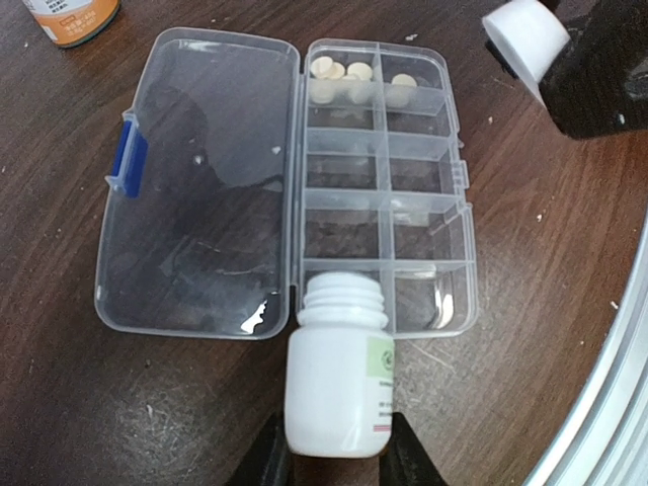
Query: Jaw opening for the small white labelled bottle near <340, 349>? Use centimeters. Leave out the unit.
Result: 2.7
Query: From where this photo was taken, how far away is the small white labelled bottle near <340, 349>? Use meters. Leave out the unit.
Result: 0.079
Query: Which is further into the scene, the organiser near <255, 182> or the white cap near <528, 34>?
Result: organiser
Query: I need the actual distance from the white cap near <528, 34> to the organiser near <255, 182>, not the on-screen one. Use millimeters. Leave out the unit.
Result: 113
